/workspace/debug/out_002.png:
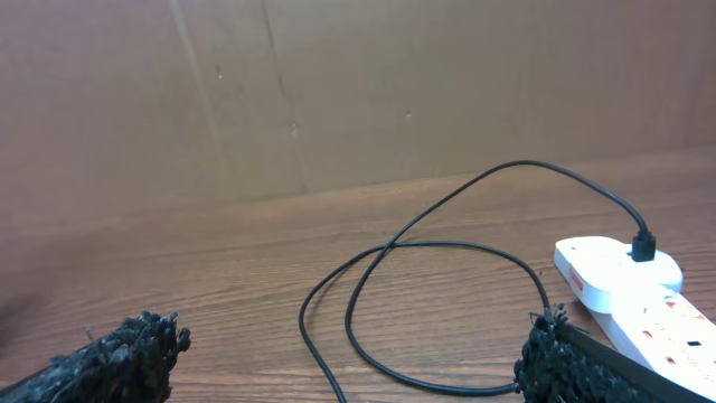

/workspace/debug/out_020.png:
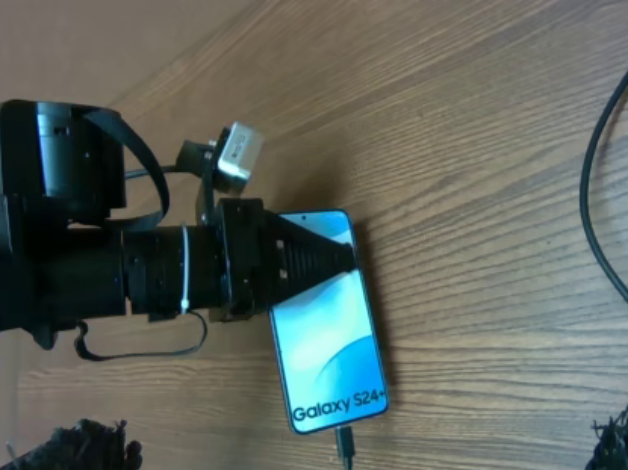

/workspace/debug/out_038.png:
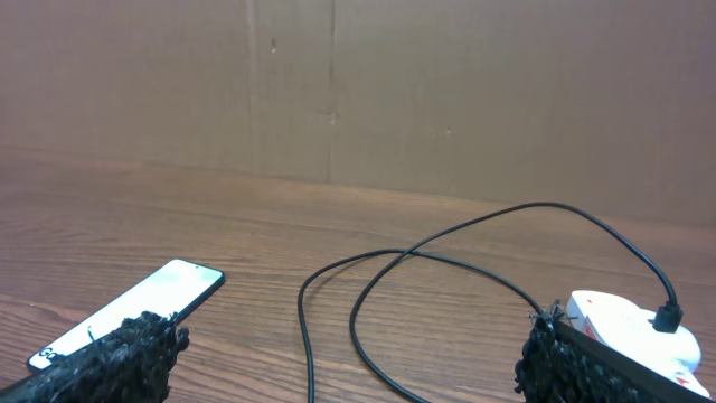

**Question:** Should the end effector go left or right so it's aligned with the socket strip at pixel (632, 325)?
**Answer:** Hmm, right.

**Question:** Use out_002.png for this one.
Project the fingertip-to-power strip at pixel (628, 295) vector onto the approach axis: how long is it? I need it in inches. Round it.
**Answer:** 6 in ahead.

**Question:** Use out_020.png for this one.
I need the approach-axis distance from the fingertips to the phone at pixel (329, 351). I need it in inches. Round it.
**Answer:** Roughly 9 in ahead of the tips.

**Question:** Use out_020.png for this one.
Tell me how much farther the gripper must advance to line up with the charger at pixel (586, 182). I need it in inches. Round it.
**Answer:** 9 in ahead.

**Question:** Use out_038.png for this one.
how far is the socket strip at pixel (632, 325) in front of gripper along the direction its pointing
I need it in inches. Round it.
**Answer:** 6 in forward.

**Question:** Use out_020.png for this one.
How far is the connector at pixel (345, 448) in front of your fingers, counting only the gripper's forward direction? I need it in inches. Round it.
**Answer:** Around 8 in forward.

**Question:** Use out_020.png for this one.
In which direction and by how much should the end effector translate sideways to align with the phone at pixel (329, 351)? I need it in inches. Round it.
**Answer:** Something like 1 in to the left.

